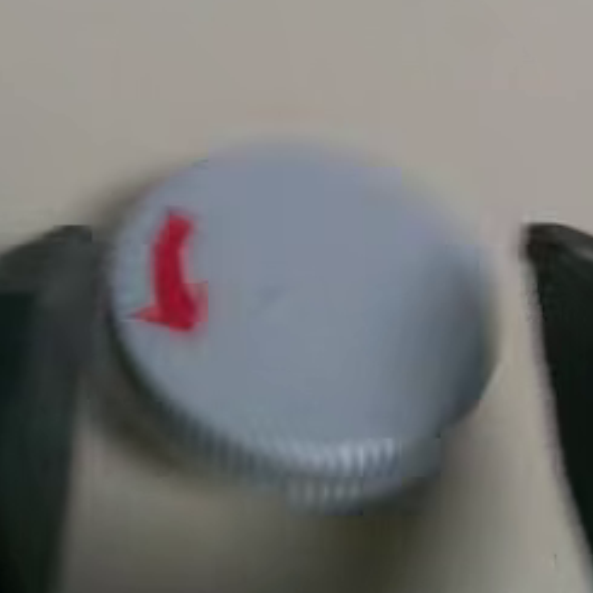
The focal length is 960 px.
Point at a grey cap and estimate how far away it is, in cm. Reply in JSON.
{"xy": [303, 313], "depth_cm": 11.6}
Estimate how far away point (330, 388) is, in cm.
11.1
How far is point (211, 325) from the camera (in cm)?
11.4
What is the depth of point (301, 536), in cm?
12.7
